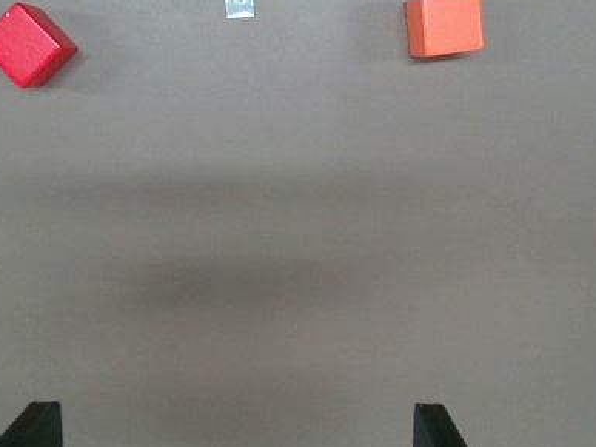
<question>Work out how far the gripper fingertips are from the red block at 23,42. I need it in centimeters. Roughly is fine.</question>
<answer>40 centimeters.</answer>
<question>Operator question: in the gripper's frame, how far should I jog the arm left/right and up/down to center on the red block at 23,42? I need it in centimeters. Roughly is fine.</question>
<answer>Left: 19 centimeters and up: 15 centimeters.</answer>
